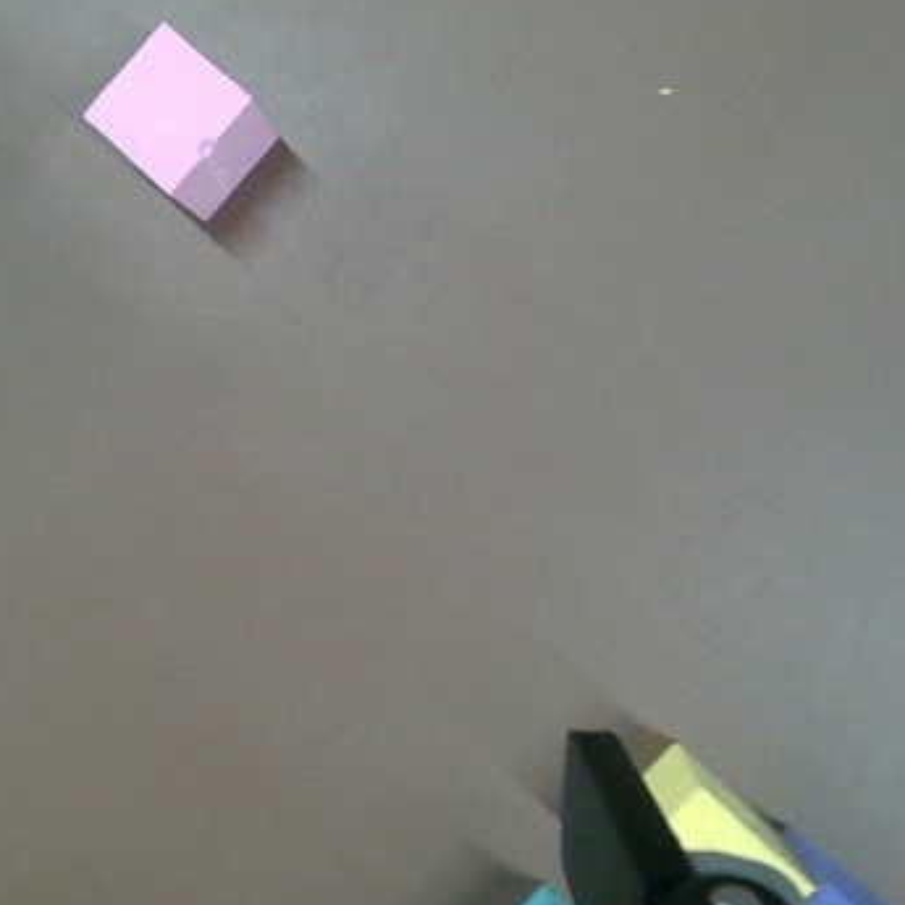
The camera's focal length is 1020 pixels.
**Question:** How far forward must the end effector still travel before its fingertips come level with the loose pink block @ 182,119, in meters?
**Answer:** 0.329 m in the pointing direction.

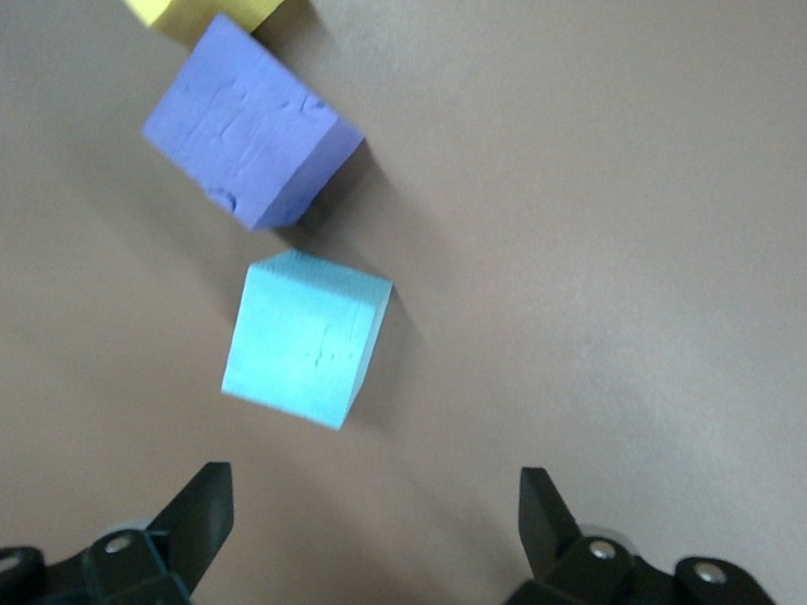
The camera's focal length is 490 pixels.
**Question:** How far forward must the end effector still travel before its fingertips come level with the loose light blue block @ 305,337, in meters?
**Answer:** 0.057 m in the pointing direction.

